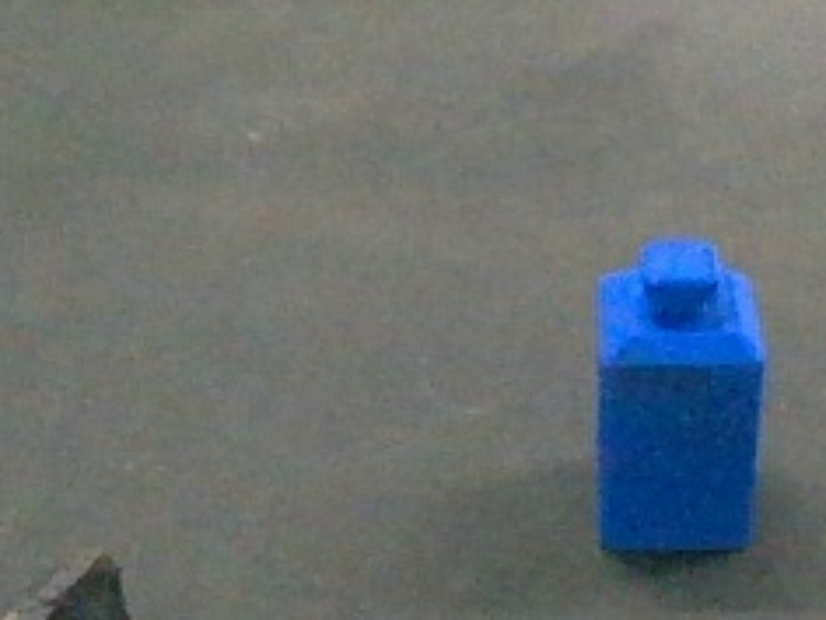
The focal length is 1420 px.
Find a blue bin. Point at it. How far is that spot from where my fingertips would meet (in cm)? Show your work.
Where the fingertips would meet: pixel (699, 614), depth ≈ 10.0 cm
Blue bin: pixel (677, 317), depth ≈ 39.6 cm
Ahead = object depth - fingertip depth = 39.6 - 10.0 = 29.6 cm
Right of the fingertips ≈ 1.9 cm
Down from the fingertips ≈ -1.6 cm
Straight-line distance = sqrt(ahead^2 + right^2 + down^2) = sqrt(29.6^2 + 1.9^2 + (-1.6)^2) = 29.7 cm
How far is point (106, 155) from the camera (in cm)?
66.2
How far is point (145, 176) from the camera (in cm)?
64.3
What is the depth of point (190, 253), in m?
0.58
